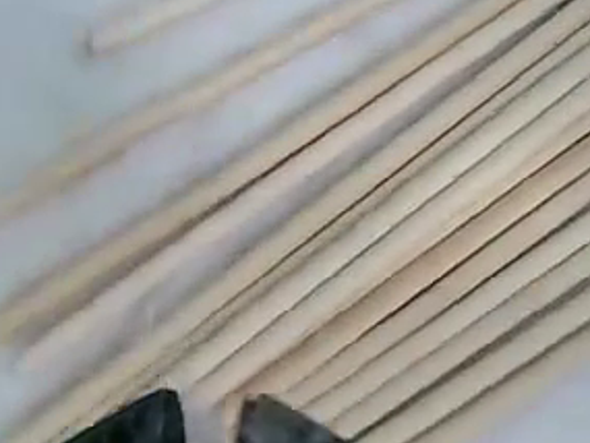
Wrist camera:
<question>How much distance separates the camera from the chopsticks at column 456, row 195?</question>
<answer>Looks like 20.4 cm.</answer>
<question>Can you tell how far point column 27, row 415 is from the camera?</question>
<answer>The depth is 19.6 cm.</answer>
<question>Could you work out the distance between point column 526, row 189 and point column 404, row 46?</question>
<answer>Around 4.2 cm.</answer>
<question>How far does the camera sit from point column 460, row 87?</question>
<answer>About 21.0 cm from the camera.</answer>
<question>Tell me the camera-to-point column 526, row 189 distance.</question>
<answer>The camera is 20.8 cm from point column 526, row 189.</answer>
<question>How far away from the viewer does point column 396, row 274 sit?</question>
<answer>Approximately 19.9 cm.</answer>
